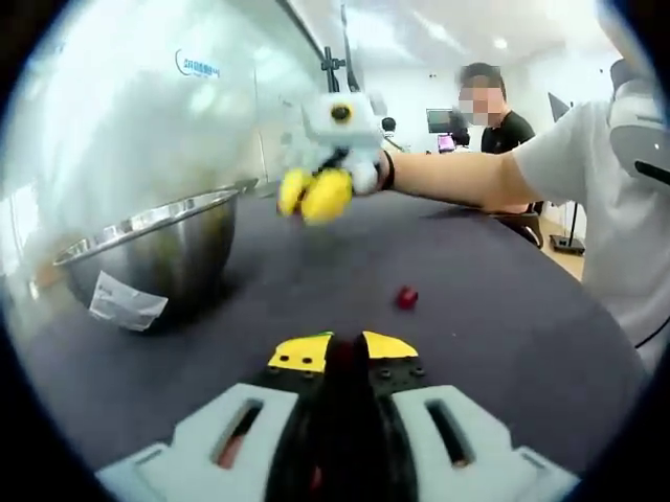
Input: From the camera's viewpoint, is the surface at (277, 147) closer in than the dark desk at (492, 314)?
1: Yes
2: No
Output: 2
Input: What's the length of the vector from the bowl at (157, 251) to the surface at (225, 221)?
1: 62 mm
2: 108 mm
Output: 1
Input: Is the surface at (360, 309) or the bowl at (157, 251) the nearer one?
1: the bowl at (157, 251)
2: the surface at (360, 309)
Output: 1
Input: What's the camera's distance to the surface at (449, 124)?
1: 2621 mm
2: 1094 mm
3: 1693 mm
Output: 1
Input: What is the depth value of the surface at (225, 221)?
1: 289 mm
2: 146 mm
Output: 2
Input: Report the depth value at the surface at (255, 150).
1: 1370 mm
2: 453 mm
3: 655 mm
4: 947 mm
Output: 4
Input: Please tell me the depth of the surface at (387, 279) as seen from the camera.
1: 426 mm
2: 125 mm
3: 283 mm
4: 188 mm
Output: 4
